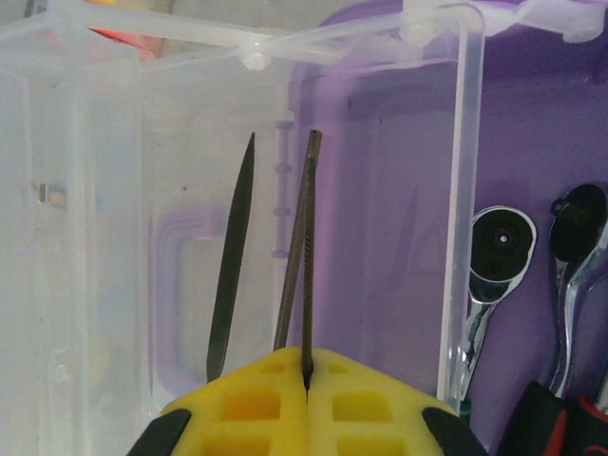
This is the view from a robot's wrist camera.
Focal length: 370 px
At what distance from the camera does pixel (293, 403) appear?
6.5 cm
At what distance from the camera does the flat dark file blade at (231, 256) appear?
13.4 cm
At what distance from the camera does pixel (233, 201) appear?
13.4 cm
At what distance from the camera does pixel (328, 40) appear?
10.5 cm
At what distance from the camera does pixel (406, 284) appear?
18.3 cm
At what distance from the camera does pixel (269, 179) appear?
13.4 cm
